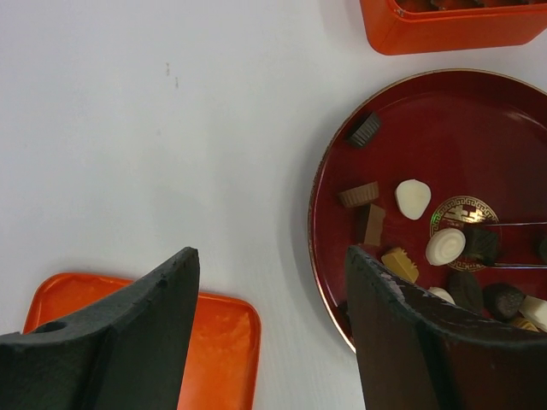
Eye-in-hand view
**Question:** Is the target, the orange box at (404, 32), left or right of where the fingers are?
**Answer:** Right

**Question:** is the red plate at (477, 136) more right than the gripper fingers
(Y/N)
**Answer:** Y

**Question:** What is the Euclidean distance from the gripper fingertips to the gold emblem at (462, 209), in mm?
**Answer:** 260 millimetres

